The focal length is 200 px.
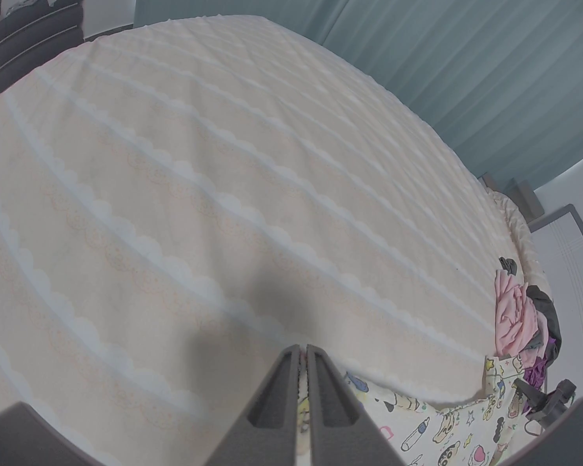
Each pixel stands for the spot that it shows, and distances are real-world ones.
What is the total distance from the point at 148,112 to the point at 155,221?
6.18 inches

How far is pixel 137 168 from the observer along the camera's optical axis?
16.3 cm

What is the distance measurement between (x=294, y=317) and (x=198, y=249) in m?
0.10

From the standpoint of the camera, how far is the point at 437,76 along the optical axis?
2.509ft

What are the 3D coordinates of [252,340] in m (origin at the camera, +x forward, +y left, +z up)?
(0.139, 0.030, -0.079)

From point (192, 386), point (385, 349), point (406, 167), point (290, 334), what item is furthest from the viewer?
point (406, 167)

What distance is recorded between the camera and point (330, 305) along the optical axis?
0.18 m

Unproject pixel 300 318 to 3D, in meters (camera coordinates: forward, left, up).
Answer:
(0.161, -0.007, -0.071)

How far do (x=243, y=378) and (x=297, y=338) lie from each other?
0.05 m

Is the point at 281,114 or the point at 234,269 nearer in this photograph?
the point at 234,269

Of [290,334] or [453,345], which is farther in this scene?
[453,345]

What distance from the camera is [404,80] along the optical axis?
0.86 metres

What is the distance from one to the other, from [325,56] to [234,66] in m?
0.50

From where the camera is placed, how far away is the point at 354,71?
2.154 feet

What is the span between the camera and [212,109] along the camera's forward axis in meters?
0.24

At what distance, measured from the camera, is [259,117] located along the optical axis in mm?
265

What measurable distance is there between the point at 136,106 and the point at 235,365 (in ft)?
0.99

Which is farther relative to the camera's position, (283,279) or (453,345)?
(453,345)

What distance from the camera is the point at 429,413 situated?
0.439ft

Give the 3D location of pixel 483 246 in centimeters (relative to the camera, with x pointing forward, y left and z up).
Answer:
(42.7, -53.7, -3.1)

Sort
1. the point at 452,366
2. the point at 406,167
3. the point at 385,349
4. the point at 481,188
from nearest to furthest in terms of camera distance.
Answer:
1. the point at 385,349
2. the point at 452,366
3. the point at 406,167
4. the point at 481,188

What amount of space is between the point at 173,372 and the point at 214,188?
0.16 m

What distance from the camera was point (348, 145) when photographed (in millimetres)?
323
